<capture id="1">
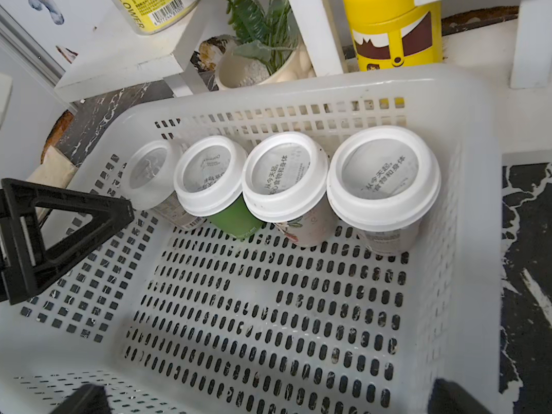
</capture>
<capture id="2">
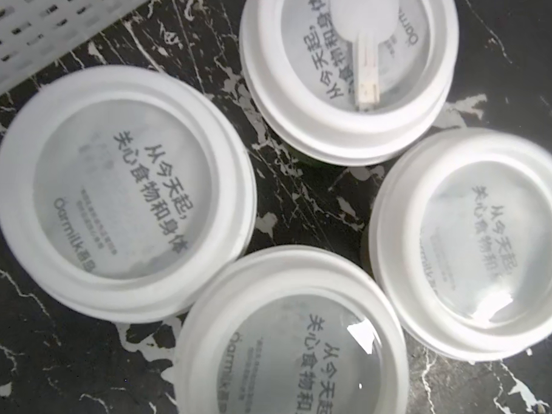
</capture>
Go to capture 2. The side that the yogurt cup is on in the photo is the left.
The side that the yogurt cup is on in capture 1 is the right.
